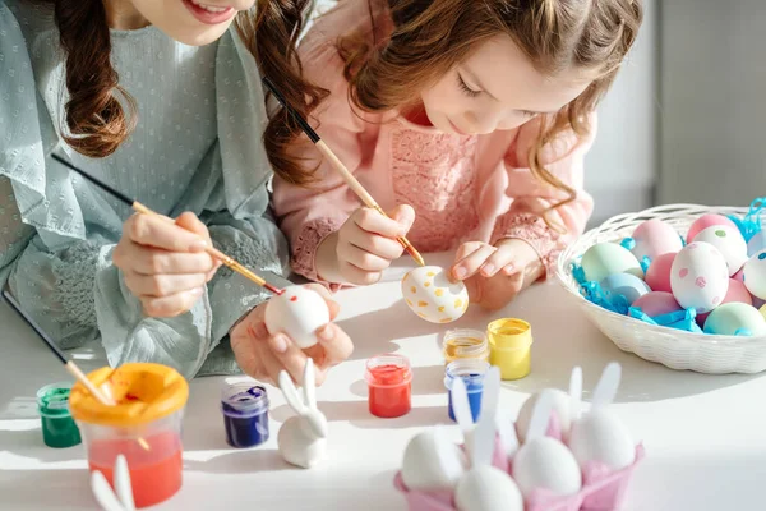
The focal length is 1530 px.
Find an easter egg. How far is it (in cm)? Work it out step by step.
Position in the image: (700, 277)
Endpoints: (698, 242), (700, 313)
Size in the image = sqrt((700 - 698)^2 + (313 - 242)^2) = 71 px
Real size: about 5.6 cm
Distance = focal length * real size / size in the image = 1530 * 5.6 / 71 = 120.7 cm
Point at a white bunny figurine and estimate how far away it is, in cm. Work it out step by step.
Position in the image: (303, 426)
Endpoints: (304, 468), (307, 360)
Size in the image = sqrt((307 - 304)^2 + (468 - 360)^2) = 108 px
Real size: about 7.5 cm
Distance = focal length * real size / size in the image = 1530 * 7.5 / 108 = 106.2 cm
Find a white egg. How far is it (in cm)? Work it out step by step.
Position in the image: (547, 468)
Endpoints: (515, 457), (581, 479)
Size in the image = sqrt((581 - 515)^2 + (479 - 457)^2) = 70 px
Real size: about 4.4 cm
Distance = focal length * real size / size in the image = 1530 * 4.4 / 70 = 96.2 cm
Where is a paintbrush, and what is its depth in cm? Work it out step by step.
Position in the image: (146, 210)
Endpoints: (51, 156), (281, 291)
Size in the image = sqrt((281 - 51)^2 + (291 - 156)^2) = 267 px
Real size: about 18.2 cm
Distance = focal length * real size / size in the image = 1530 * 18.2 / 267 = 104.3 cm
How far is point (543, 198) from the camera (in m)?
1.377
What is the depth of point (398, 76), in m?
1.214
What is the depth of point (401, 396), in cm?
113.0
